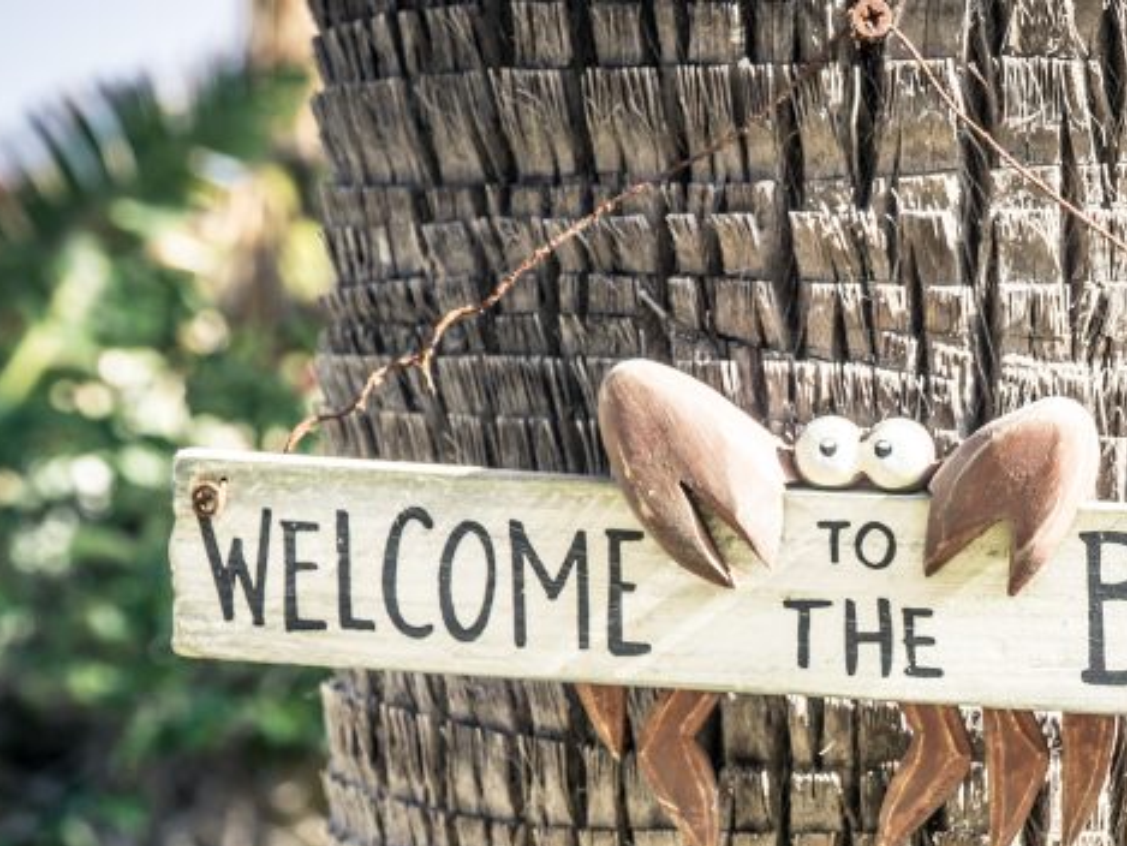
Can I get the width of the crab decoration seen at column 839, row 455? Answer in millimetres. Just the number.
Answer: 154
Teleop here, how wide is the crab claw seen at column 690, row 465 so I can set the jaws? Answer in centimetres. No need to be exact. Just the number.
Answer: 4
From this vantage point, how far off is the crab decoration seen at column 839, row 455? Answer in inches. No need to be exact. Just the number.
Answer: 31
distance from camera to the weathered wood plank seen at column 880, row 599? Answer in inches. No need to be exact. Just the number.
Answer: 30
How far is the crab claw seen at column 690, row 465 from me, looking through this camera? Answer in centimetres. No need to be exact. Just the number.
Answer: 77
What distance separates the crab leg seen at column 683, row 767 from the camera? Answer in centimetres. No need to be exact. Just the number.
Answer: 81
